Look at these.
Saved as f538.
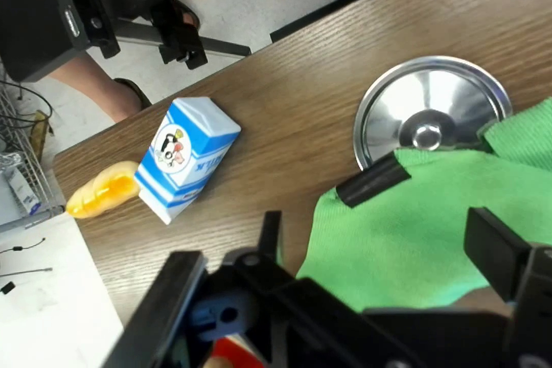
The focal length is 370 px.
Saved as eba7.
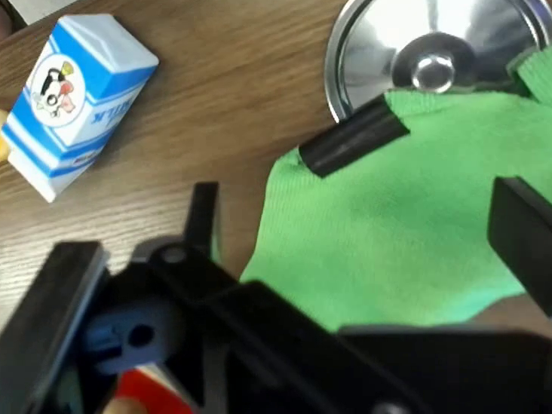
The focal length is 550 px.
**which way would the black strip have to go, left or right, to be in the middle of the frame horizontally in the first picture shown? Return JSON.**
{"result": "left"}

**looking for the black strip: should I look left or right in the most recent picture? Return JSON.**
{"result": "right"}

